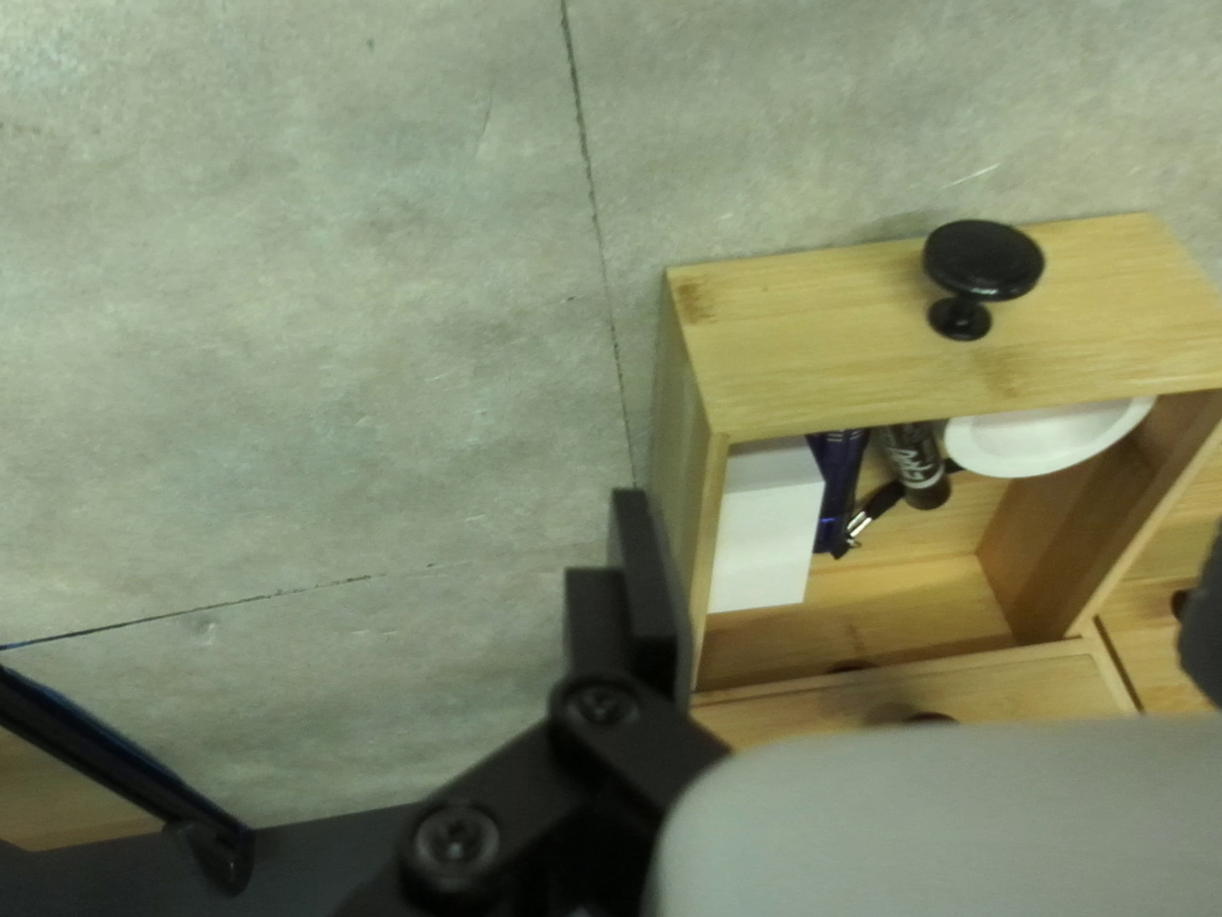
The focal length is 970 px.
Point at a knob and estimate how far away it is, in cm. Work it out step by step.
Position in the image: (979, 255)
Edge pixels: (979, 220), (989, 328)
Apparent size = √((989 − 979)² + (328 − 220)²) = 108 px
True size ≈ 3.0 cm
Distance = focal length × true size / apparent size = 970 × 3.0 / 108 = 26.9 cm
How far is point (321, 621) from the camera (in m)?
0.465
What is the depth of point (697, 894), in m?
0.071
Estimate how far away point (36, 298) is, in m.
0.289
